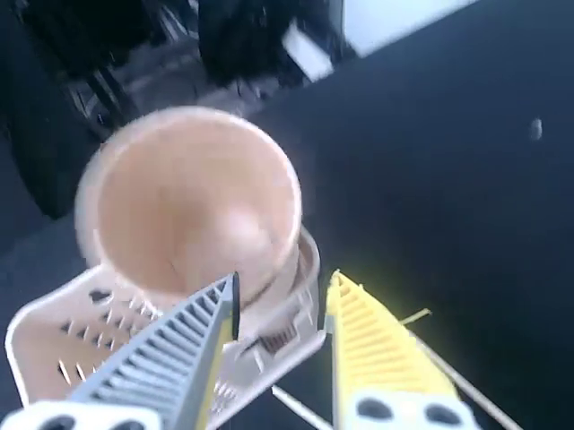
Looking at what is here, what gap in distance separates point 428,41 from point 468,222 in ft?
0.733

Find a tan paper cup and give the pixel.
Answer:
[194, 206]

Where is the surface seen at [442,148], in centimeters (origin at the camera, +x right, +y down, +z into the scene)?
(16.0, -6.0, 39.4)

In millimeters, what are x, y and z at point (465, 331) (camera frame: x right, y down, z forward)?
(146, 94, 317)

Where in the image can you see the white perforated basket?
(55, 332)

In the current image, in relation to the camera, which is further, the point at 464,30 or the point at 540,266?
the point at 464,30

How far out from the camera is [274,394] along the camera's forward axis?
31.9cm

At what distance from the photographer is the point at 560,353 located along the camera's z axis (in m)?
0.299

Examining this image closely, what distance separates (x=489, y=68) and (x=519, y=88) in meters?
0.038

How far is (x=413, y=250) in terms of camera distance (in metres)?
0.353

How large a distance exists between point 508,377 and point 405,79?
0.985 ft

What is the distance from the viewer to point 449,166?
38.4cm

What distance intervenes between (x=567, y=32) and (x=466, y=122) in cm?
16.1

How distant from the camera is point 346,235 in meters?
0.370

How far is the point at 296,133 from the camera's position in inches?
17.04

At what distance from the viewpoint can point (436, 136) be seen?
401 mm

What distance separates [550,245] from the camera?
33.6cm
